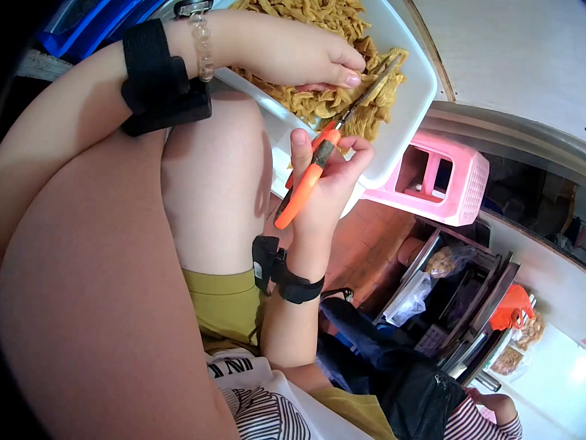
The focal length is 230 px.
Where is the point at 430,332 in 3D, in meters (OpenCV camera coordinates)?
(0.955, 0.812, 1.234)

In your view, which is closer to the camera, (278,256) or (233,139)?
(233,139)

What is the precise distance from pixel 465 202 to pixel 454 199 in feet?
0.209

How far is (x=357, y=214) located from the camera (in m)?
0.991

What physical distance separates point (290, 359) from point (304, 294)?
105 mm

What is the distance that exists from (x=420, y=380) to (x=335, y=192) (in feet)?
2.457

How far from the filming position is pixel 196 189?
8.18 inches

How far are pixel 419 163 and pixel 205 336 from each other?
46.69 inches

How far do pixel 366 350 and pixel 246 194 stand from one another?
0.873 m

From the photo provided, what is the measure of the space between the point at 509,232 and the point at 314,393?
1.077m

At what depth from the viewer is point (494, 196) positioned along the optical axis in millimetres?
1619

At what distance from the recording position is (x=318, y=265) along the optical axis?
24.2 cm

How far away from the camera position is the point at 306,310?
0.256 metres

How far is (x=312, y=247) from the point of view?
23.1 cm

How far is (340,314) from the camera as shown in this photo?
0.960 meters

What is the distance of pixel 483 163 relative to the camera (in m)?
0.585

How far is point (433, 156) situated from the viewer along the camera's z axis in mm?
934

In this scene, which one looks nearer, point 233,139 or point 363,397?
point 233,139

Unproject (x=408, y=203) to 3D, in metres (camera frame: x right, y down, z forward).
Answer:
(0.406, -0.060, 0.717)

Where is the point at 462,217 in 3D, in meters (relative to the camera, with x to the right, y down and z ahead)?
(0.568, -0.012, 0.604)

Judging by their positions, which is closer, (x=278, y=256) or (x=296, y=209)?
(x=296, y=209)
